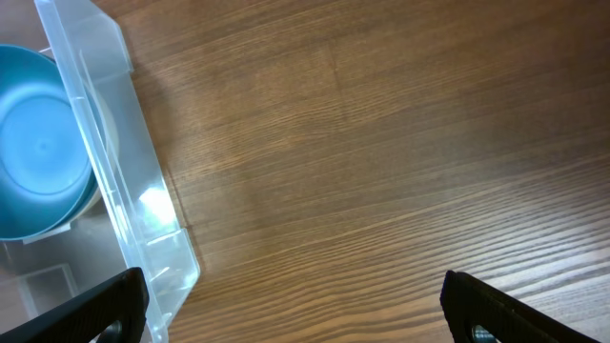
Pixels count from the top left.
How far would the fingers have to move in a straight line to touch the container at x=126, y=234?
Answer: Approx. 240 millimetres
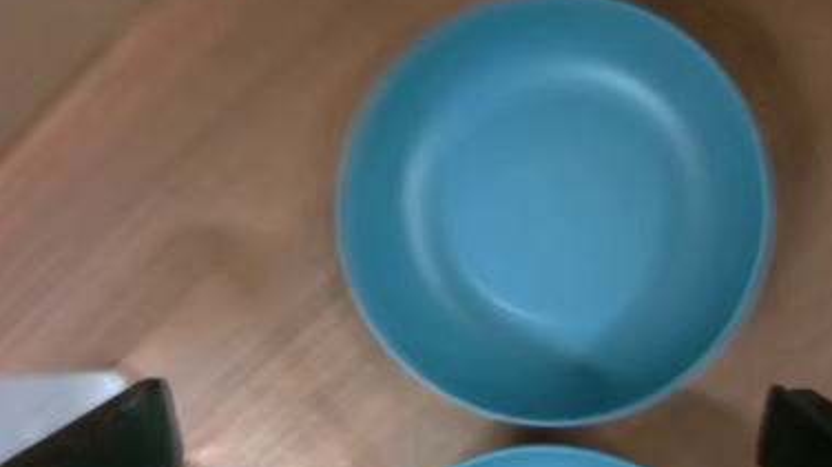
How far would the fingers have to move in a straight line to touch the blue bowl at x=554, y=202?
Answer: Approx. 285 millimetres
